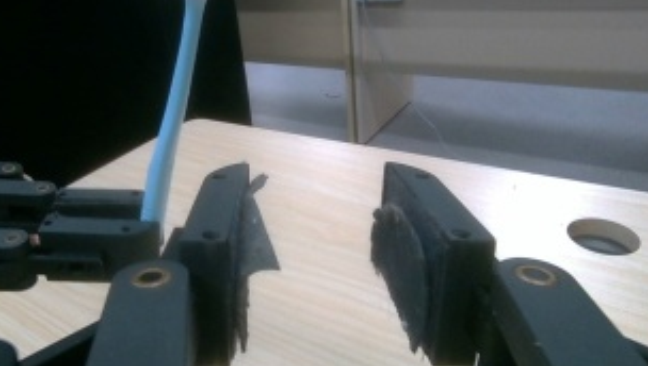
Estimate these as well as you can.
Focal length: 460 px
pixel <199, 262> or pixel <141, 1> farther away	pixel <141, 1>
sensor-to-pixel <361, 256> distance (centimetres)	39.4
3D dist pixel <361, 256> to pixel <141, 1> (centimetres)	124.6
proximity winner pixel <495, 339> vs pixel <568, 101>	pixel <495, 339>
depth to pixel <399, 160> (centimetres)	52.7
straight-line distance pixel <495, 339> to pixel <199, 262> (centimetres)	4.7
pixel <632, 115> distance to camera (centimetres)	189.3
